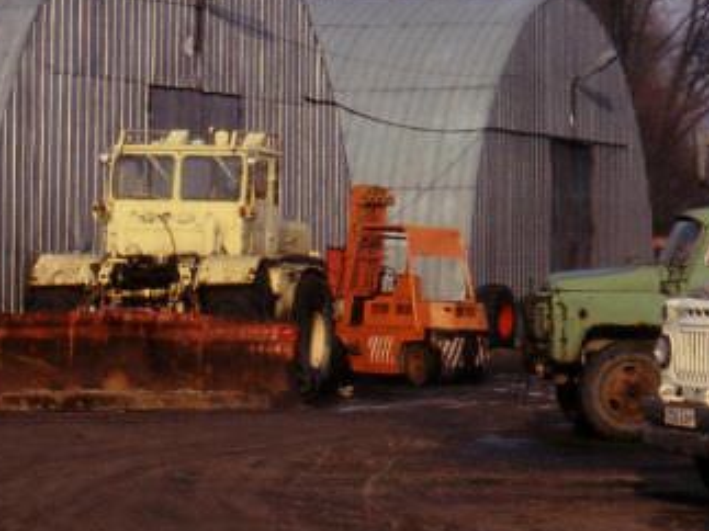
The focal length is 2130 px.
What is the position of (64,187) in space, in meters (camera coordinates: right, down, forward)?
(-4.05, -1.09, 29.92)

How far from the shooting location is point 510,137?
44.0 meters

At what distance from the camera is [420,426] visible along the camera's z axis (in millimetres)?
22257

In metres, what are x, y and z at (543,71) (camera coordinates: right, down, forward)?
(4.03, -4.15, 45.32)

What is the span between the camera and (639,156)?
5109 cm

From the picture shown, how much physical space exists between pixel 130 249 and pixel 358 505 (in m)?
11.4

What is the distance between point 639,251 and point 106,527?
1497 inches

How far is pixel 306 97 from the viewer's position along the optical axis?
36.3 meters

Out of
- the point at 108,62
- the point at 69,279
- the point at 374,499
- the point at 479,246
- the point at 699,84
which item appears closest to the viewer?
the point at 374,499

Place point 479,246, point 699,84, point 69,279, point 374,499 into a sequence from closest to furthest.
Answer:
point 374,499, point 69,279, point 479,246, point 699,84

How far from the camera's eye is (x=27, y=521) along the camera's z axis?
13.8 m

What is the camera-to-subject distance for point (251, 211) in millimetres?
26002

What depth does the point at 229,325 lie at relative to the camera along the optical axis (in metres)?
23.6

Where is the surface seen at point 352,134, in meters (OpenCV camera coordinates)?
(-0.04, -2.72, 44.34)

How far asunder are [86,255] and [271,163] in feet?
8.37

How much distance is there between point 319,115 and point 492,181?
7.14 metres

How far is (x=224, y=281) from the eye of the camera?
24.9 m

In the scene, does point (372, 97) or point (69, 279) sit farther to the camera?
point (372, 97)

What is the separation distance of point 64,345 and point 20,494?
8.28m

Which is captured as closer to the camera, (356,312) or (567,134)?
(356,312)

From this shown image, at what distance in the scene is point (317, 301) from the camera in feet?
86.1

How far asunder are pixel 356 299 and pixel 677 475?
1282cm
